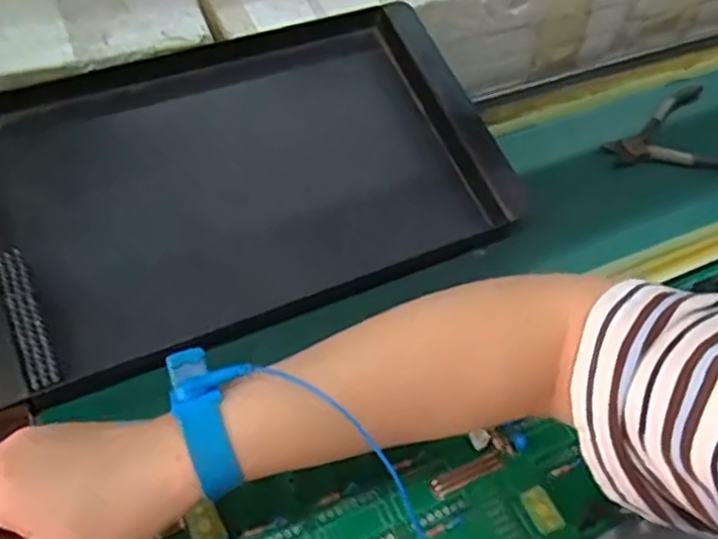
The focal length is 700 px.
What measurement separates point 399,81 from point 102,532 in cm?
39.9

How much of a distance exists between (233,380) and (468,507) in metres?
0.168

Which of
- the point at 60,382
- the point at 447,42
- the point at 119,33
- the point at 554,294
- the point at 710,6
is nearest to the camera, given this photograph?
the point at 554,294

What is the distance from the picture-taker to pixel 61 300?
43.5 centimetres

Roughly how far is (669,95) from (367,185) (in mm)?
313

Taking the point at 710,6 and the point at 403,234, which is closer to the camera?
the point at 403,234

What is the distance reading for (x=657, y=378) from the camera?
298 millimetres

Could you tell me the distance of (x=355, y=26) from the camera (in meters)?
0.573

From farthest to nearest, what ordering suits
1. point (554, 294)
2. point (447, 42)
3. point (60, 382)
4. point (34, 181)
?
point (447, 42)
point (34, 181)
point (60, 382)
point (554, 294)

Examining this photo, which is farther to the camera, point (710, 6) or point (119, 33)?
point (710, 6)

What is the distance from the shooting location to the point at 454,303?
1.167 ft

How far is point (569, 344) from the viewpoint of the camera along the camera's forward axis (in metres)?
0.341

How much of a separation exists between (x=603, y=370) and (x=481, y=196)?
0.732ft

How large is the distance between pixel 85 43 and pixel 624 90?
46.4 cm

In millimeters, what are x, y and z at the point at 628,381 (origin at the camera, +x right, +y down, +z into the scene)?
(118, 49, 307)

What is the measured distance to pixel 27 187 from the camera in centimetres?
46.8

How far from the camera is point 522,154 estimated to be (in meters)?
0.565

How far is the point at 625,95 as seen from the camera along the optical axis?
2.081 feet

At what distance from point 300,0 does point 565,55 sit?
0.324 m

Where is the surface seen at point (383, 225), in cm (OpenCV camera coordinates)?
(1.8, -3.3, 50.7)

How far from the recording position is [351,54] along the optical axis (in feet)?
1.846

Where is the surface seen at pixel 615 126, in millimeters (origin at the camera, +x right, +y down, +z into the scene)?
(226, -126, 614)

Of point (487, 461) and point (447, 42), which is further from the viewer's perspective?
point (447, 42)
